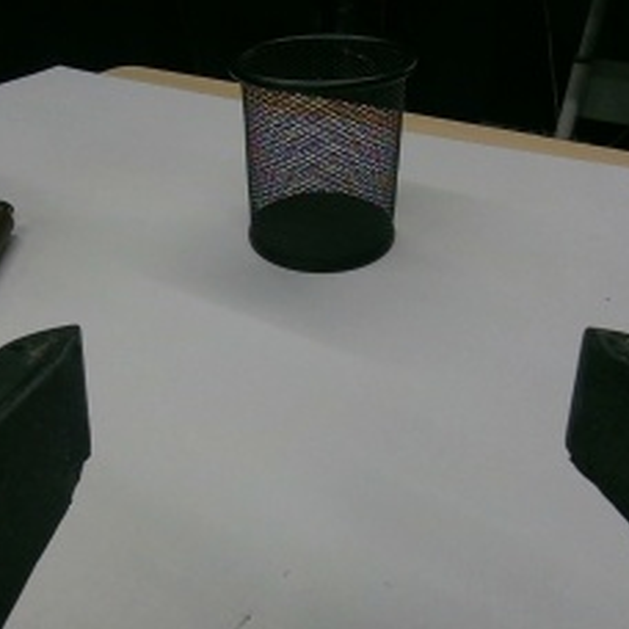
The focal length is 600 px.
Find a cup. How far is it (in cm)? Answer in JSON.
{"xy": [343, 191], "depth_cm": 28.9}
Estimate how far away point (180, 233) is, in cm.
35.4
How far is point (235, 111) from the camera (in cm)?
51.5
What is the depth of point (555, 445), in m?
0.219
